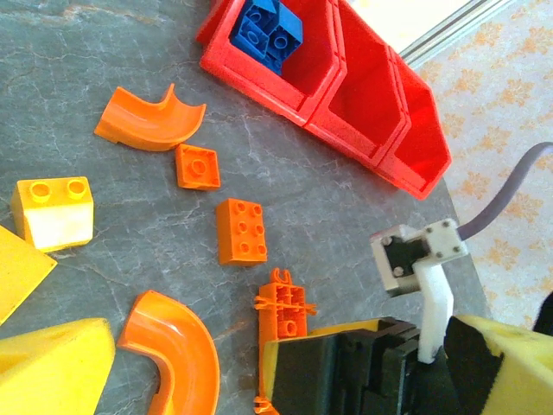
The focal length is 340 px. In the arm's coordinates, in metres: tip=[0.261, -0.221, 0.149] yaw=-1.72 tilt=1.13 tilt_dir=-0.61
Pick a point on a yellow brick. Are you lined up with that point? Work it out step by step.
Yellow brick: pixel (23, 265)
Going straight down, the gripper lands at: (105, 362)
Error right in the picture ≈ -0.054 m
Error up in the picture ≈ 0.035 m
Picture right, in the arm's axes = (cos(yaw), sin(yaw)) = (cos(-1.72), sin(-1.72)) = (-0.149, -0.989)
Picture up, in the arm's axes = (-sin(yaw), cos(yaw)) = (0.989, -0.149)
Move = error right · picture right + error up · picture up = -0.054 · (-0.149, -0.989) + 0.035 · (0.989, -0.149) = (0.043, 0.048) m
Target = tip + move = (0.261, -0.221) + (0.043, 0.048) = (0.304, -0.173) m
Length of the move = √(0.043² + 0.048²) = 0.064 m
Lined up (within 0.02 m)? 0.064 ≥ 0.02, so no
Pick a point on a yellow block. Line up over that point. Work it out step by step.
Yellow block: pixel (53, 209)
Going straight down, the gripper lands at: (105, 362)
Error right in the picture ≈ -0.050 m
Error up in the picture ≈ 0.065 m
Picture right, in the arm's axes = (cos(yaw), sin(yaw)) = (cos(-1.72), sin(-1.72)) = (-0.149, -0.989)
Picture up, in the arm's axes = (-sin(yaw), cos(yaw)) = (0.989, -0.149)
Move = error right · picture right + error up · picture up = -0.050 · (-0.149, -0.989) + 0.065 · (0.989, -0.149) = (0.072, 0.040) m
Target = tip + move = (0.261, -0.221) + (0.072, 0.040) = (0.333, -0.181) m
Length of the move = √(0.072² + 0.040²) = 0.082 m
Lined up already (within 0.02 m)? 0.082 ≥ 0.02, so no
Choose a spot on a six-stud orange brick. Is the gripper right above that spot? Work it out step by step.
Six-stud orange brick: pixel (240, 229)
Going straight down, the gripper lands at: (105, 362)
Error right in the picture ≈ 0.067 m
Error up in the picture ≈ 0.091 m
Picture right, in the arm's axes = (cos(yaw), sin(yaw)) = (cos(-1.72), sin(-1.72)) = (-0.149, -0.989)
Picture up, in the arm's axes = (-sin(yaw), cos(yaw)) = (0.989, -0.149)
Move = error right · picture right + error up · picture up = 0.067 · (-0.149, -0.989) + 0.091 · (0.989, -0.149) = (0.080, -0.080) m
Target = tip + move = (0.261, -0.221) + (0.080, -0.080) = (0.341, -0.301) m
Length of the move = √(0.080² + (-0.080)²) = 0.113 m
Lined up (within 0.02 m)? 0.113 ≥ 0.02, so no
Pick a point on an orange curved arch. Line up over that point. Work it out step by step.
Orange curved arch: pixel (141, 124)
Going straight down, the gripper lands at: (105, 362)
Error right in the picture ≈ -0.015 m (measured parallel to the ground, though from here the point appears right of the landing spot)
Error up in the picture ≈ 0.152 m
Picture right, in the arm's axes = (cos(yaw), sin(yaw)) = (cos(-1.72), sin(-1.72)) = (-0.149, -0.989)
Picture up, in the arm's axes = (-sin(yaw), cos(yaw)) = (0.989, -0.149)
Move = error right · picture right + error up · picture up = -0.015 · (-0.149, -0.989) + 0.152 · (0.989, -0.149) = (0.153, -0.008) m
Target = tip + move = (0.261, -0.221) + (0.153, -0.008) = (0.414, -0.229) m
Length of the move = √(0.153² + (-0.008)²) = 0.153 m
Lined up already (within 0.02 m)? 0.153 ≥ 0.02, so no
